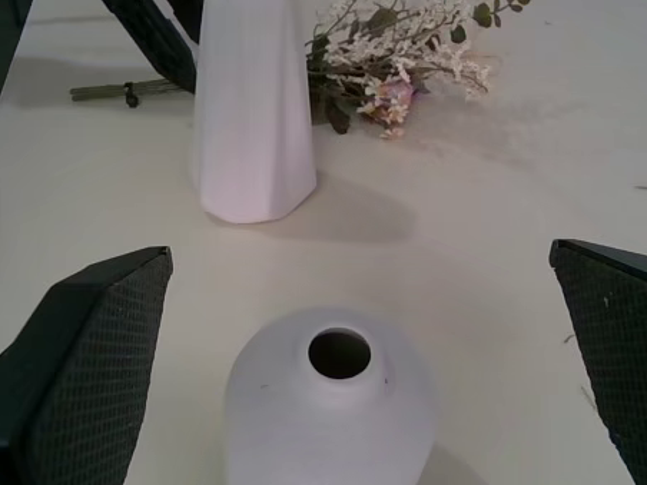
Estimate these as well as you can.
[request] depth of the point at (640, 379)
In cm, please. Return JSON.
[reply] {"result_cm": 7.8}
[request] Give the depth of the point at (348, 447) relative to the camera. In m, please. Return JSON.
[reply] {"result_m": 0.157}
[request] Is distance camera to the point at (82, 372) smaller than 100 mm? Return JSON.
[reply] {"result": true}
